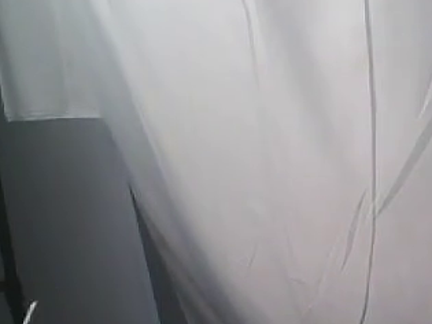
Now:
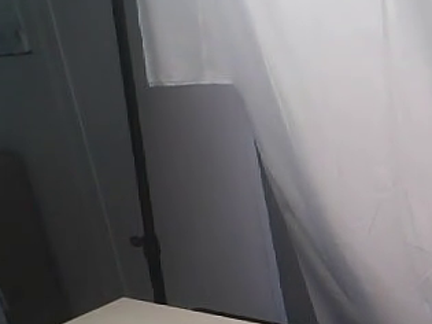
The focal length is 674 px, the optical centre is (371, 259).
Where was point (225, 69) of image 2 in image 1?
[91, 104]
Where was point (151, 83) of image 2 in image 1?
[9, 117]
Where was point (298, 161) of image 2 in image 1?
[172, 197]
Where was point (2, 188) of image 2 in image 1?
out of view
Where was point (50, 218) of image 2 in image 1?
out of view
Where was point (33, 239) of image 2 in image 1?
out of view
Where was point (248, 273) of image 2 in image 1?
[125, 315]
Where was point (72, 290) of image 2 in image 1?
out of view
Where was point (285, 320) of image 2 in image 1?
out of view
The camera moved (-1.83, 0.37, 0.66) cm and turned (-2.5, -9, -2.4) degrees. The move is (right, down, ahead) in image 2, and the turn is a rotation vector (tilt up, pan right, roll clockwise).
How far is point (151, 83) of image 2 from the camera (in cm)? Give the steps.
Match in image 1: (9, 117)
Lens distortion: too large to triangulate
Depth ≈ 117.5 cm
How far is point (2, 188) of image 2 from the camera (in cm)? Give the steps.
Match in image 1: out of view, so can't triangulate
Depth ≈ 174.2 cm
